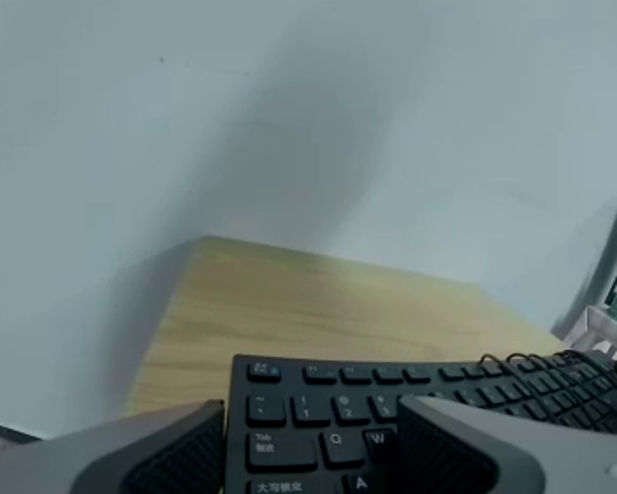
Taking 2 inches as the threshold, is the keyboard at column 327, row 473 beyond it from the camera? Yes
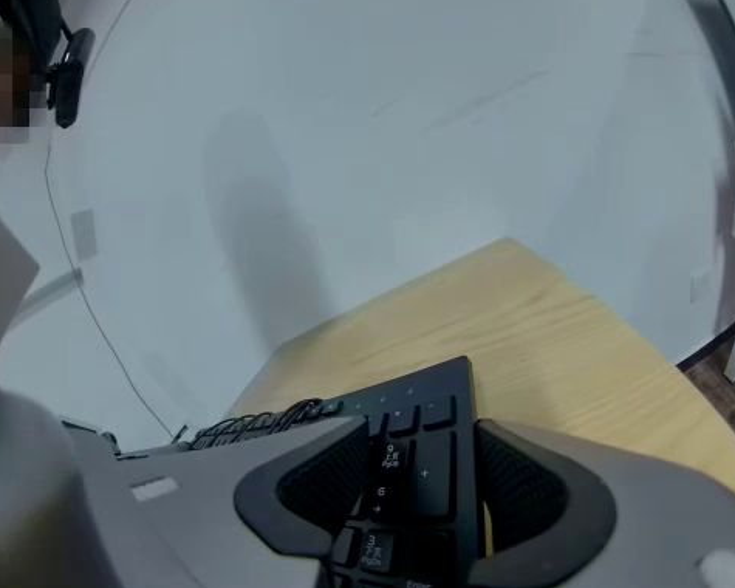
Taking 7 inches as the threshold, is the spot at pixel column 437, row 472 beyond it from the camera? No
